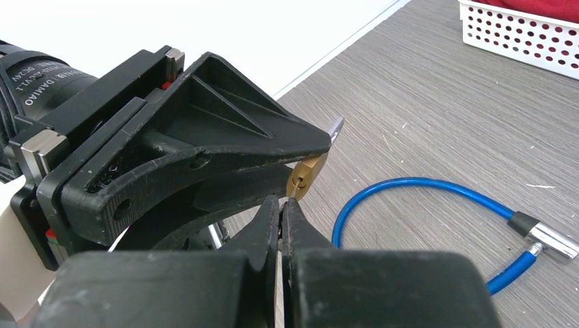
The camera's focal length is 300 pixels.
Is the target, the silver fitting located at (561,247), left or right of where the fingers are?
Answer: right
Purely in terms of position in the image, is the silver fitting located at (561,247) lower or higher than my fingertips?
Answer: lower
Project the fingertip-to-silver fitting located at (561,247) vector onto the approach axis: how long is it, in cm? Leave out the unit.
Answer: 4.2
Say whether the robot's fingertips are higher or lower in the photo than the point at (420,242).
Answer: higher
